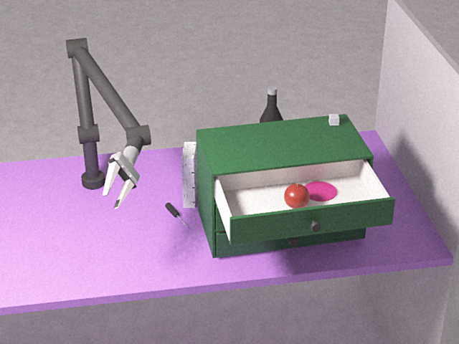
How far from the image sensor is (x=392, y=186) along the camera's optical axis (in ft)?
9.116

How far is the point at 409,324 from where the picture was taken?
114.39 inches

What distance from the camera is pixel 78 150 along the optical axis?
4.265 meters

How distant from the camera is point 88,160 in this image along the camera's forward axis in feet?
8.919

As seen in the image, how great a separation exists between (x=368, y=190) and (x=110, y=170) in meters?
0.713

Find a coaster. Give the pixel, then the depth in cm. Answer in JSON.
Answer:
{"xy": [321, 190], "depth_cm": 240.5}

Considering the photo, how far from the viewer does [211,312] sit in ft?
10.781

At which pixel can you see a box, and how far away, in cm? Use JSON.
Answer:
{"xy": [189, 174], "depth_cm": 261.3}

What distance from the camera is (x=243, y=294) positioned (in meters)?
3.371

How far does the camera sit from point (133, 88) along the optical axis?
15.803 feet

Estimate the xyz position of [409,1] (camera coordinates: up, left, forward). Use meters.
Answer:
(1.149, -1.217, 5.868)

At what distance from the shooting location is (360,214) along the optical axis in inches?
88.30

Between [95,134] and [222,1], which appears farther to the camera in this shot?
[222,1]

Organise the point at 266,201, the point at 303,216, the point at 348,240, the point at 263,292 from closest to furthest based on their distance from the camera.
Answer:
1. the point at 303,216
2. the point at 266,201
3. the point at 348,240
4. the point at 263,292

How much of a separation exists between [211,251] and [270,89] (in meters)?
0.557

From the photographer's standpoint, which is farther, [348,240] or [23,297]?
[348,240]

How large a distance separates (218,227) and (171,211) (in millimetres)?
278

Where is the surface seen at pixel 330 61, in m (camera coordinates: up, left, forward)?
(0.645, -0.594, 5.094)

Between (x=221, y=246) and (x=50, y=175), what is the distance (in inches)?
28.15
